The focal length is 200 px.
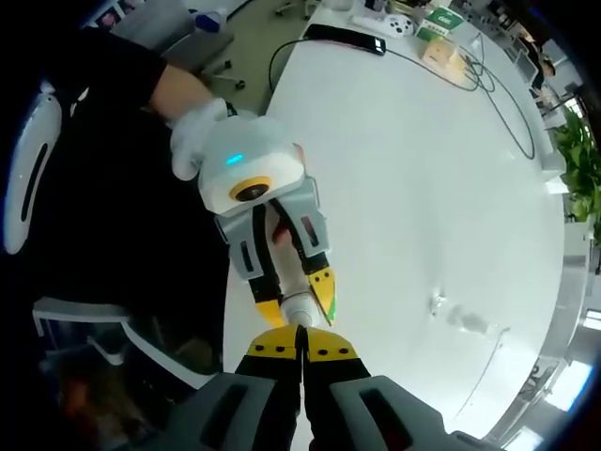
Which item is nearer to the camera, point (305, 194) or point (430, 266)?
point (305, 194)

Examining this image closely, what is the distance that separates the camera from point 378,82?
0.26 meters

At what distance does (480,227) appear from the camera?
25.8 centimetres

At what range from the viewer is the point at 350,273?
243 millimetres

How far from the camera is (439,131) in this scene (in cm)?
26.0

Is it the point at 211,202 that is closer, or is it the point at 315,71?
the point at 211,202

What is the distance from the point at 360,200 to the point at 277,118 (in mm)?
162

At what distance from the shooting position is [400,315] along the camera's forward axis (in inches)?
9.62

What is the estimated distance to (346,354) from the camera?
77 millimetres

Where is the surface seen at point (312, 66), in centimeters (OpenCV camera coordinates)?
(0.4, -28.2, 25.2)

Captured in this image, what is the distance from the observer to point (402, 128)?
255mm

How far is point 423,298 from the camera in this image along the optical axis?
0.811 ft

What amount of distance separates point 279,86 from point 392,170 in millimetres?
215

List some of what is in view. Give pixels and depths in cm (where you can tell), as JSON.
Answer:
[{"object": "chair", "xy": [84, 309]}, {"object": "white table", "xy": [423, 169], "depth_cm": 25.4}, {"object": "plant", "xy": [577, 160]}]

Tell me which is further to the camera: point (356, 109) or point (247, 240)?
point (356, 109)

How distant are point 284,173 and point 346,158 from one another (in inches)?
6.32

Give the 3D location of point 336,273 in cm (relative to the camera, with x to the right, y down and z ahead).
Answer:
(3.3, 5.1, 24.2)

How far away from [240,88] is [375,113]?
123.4 cm
